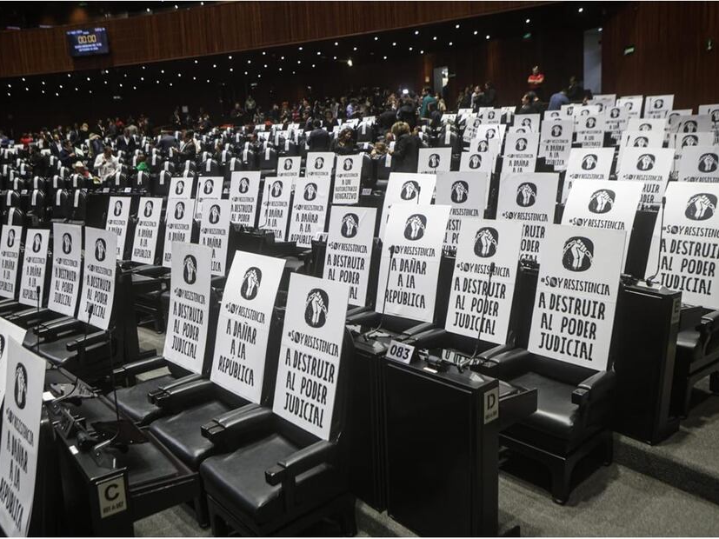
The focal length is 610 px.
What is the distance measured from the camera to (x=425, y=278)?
3.43 meters

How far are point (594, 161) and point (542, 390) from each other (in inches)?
144

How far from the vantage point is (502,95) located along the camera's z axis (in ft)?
65.3

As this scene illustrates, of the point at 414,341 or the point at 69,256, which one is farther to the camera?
the point at 69,256

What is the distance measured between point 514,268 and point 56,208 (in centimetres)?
743

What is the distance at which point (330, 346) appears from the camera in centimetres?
238

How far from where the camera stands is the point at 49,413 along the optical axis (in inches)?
81.3

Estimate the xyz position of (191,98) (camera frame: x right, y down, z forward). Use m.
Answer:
(-7.37, -7.50, 26.39)

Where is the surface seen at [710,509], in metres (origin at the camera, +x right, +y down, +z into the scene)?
(1.46, 1.00, 2.56)

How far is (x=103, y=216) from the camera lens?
772 centimetres

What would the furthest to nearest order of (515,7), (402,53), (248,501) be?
(402,53) → (515,7) → (248,501)

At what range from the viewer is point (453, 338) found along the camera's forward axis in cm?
330

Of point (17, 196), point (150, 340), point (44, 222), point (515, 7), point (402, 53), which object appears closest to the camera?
point (150, 340)

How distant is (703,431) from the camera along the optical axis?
289cm

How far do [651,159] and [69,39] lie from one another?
2138cm

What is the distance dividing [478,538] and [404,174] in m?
3.48

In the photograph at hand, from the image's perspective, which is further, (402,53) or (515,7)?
(402,53)

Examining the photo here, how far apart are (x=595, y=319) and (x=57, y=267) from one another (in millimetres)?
3646

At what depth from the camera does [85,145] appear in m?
18.5

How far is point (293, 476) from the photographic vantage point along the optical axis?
222cm

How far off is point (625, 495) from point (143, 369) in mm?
2515

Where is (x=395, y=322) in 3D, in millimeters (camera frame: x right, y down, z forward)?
(210, 311, 3584)

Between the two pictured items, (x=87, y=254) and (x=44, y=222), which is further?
(x=44, y=222)
